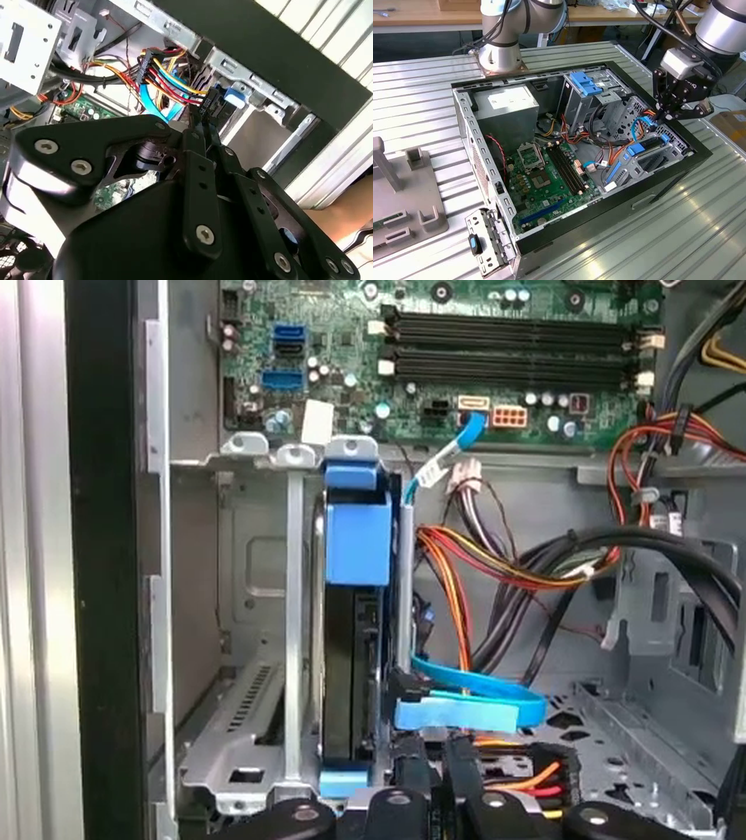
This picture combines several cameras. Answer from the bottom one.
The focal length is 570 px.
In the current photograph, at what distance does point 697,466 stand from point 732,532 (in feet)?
0.134

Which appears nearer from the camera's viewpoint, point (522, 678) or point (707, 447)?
point (707, 447)

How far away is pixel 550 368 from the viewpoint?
0.327 meters

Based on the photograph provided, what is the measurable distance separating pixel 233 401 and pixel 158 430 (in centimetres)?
15.7

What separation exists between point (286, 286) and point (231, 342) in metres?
0.046

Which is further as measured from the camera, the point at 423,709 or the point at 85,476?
the point at 423,709

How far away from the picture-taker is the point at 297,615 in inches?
7.97

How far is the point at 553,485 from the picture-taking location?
0.352 metres

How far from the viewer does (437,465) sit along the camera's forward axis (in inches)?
11.25

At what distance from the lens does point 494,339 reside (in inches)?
12.75

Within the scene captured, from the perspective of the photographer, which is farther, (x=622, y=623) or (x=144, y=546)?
(x=622, y=623)

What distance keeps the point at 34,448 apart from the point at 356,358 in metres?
0.206

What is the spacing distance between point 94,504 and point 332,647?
0.298 feet

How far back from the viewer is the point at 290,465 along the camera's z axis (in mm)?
190

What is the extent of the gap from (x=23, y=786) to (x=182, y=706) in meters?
0.199

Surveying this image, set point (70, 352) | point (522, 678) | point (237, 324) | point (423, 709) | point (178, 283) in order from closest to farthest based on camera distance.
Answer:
point (70, 352), point (423, 709), point (178, 283), point (237, 324), point (522, 678)

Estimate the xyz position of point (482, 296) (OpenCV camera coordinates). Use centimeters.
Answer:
(6.4, -15.3, 32.6)

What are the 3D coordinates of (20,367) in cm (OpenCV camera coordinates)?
(-21.3, -11.7, 34.5)

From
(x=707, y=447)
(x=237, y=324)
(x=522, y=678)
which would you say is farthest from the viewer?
(x=522, y=678)

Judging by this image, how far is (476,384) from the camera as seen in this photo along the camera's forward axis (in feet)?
1.082

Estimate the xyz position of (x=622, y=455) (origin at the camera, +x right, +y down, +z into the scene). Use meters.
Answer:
(0.152, -0.063, 0.342)

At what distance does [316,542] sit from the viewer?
205mm

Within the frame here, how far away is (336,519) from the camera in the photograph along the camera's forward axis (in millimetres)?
195
